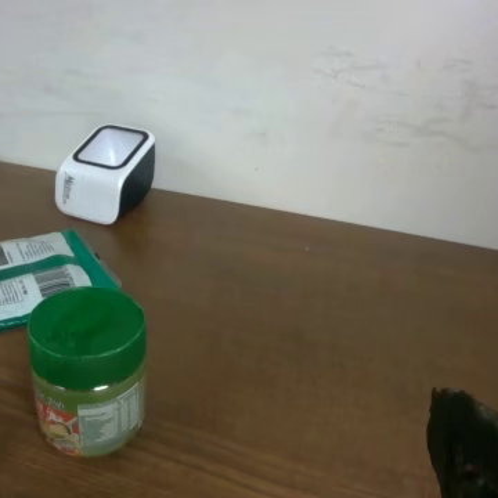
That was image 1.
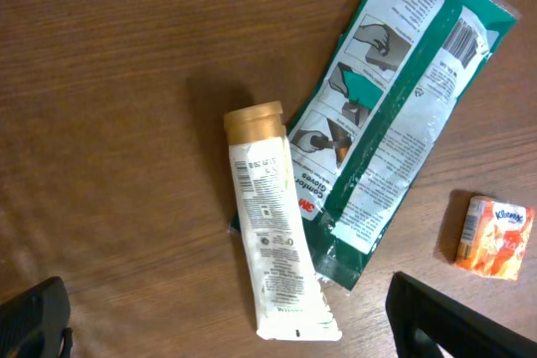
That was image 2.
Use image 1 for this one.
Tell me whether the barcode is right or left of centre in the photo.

left

